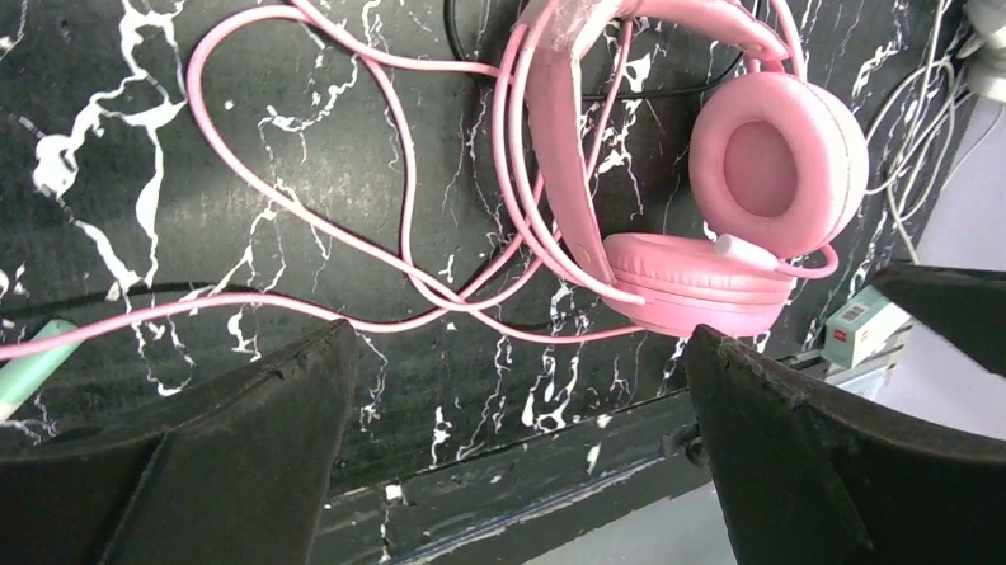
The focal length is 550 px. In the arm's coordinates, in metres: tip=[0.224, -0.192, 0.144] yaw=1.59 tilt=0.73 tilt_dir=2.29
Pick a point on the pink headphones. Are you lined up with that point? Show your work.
Pink headphones: pixel (779, 146)
Spot straight below the gripper: (361, 204)
Error right in the image ≈ 0.208 m
Error up in the image ≈ 0.012 m
Image right, in the arm's axes = (cos(yaw), sin(yaw)) = (cos(1.59), sin(1.59)) = (-0.019, 1.000)
Image up, in the arm's axes = (-sin(yaw), cos(yaw)) = (-1.000, -0.019)
Move = error right × image right + error up × image up = 0.208 × (-0.019, 1.000) + 0.012 × (-1.000, -0.019) = (-0.016, 0.208) m
Goal = tip + move = (0.224, -0.192) + (-0.016, 0.208) = (0.208, 0.016) m
Distance to move = √((-0.016)² + 0.208²) = 0.209 m
Lined up (within 0.02 m)? 0.209 ≥ 0.02, so no
